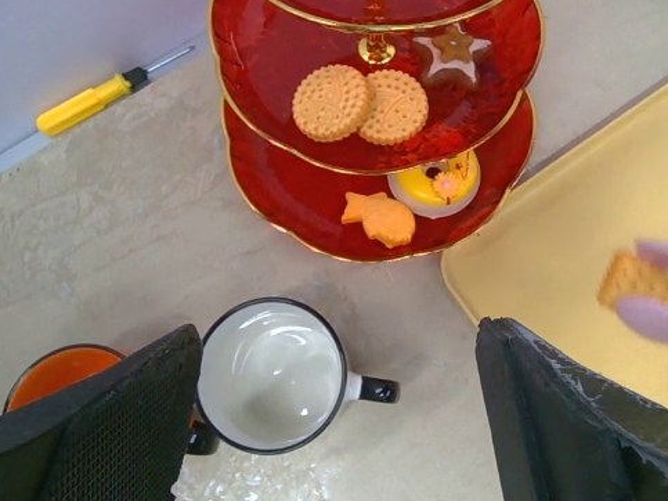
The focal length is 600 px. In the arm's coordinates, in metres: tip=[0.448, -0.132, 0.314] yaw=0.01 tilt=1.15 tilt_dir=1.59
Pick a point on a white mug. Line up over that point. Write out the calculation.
White mug: at (278, 384)
Where the gripper would land: (376, 388)
Offset right in the picture ≈ -0.069 m
Offset up in the picture ≈ 0.007 m
Picture right, in the arm's axes = (cos(yaw), sin(yaw)) = (cos(0.01), sin(0.01)) = (1.000, 0.010)
Picture up, in the arm's axes = (-sin(yaw), cos(yaw)) = (-0.010, 1.000)
Move = offset right × picture right + offset up × picture up = -0.069 × (1.000, 0.010) + 0.007 × (-0.010, 1.000) = (-0.069, 0.006) m
New position = tip + move = (0.448, -0.132) + (-0.069, 0.006) = (0.379, -0.126) m
Length of the move = √((-0.069)² + 0.006²) = 0.069 m
Lined up before the move (within 0.02 m)? 0.069 ≥ 0.02, so no
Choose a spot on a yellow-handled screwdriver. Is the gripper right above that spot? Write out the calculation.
Yellow-handled screwdriver: at (87, 104)
Where the gripper would land: (376, 388)
Offset right in the picture ≈ -0.245 m
Offset up in the picture ≈ 0.234 m
Picture right, in the arm's axes = (cos(yaw), sin(yaw)) = (cos(0.01), sin(0.01)) = (1.000, 0.010)
Picture up, in the arm's axes = (-sin(yaw), cos(yaw)) = (-0.010, 1.000)
Move = offset right × picture right + offset up × picture up = -0.245 × (1.000, 0.010) + 0.234 × (-0.010, 1.000) = (-0.247, 0.232) m
New position = tip + move = (0.448, -0.132) + (-0.247, 0.232) = (0.201, 0.100) m
Length of the move = √((-0.247)² + 0.232²) = 0.339 m
Lined up (within 0.02 m)? 0.339 ≥ 0.02, so no
